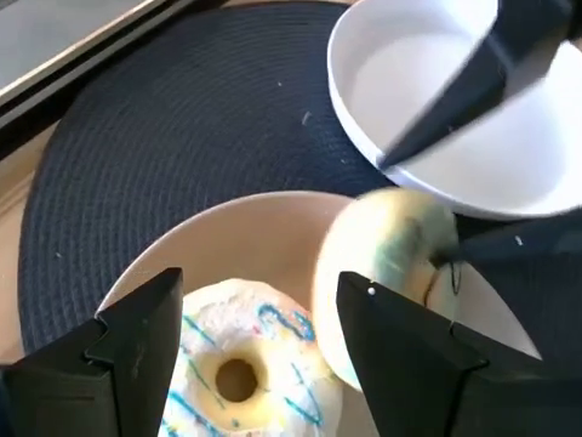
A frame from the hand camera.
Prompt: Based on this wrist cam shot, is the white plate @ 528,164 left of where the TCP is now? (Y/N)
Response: N

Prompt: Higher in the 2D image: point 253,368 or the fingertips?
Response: the fingertips

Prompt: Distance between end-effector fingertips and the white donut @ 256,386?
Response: approximately 0.059 meters

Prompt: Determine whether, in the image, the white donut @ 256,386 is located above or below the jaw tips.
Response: below

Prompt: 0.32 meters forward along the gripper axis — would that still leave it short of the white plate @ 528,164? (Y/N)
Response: N

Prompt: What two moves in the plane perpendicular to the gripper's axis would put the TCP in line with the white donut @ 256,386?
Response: 0.001 meters left and 0.054 meters down

